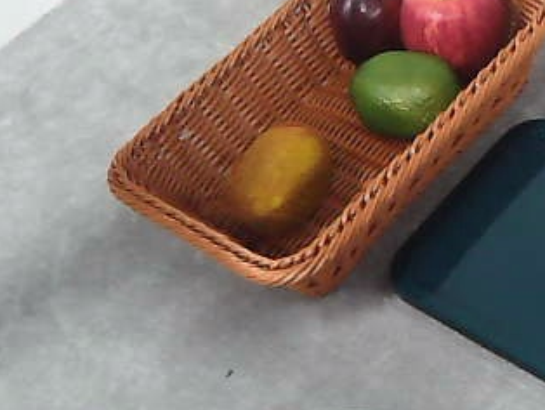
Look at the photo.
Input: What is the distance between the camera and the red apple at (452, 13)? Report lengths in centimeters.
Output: 49.6 centimeters
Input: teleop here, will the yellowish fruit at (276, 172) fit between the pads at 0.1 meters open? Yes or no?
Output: yes
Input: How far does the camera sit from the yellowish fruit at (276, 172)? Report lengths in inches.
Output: 19.1 inches
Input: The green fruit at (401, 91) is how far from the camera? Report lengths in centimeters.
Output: 49.4 centimeters
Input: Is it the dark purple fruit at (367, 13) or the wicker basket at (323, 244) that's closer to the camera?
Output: the wicker basket
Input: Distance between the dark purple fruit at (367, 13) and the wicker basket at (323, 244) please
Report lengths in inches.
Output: 7.8 inches
